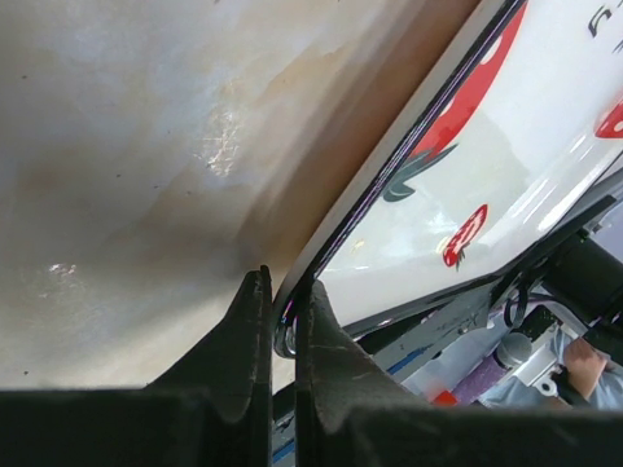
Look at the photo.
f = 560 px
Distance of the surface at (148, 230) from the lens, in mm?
Around 107 mm
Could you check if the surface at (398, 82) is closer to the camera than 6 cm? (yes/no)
No
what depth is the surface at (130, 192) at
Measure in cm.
Around 9.6 cm
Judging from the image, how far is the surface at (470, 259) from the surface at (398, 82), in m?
Around 0.217 m
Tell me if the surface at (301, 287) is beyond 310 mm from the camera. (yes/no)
No
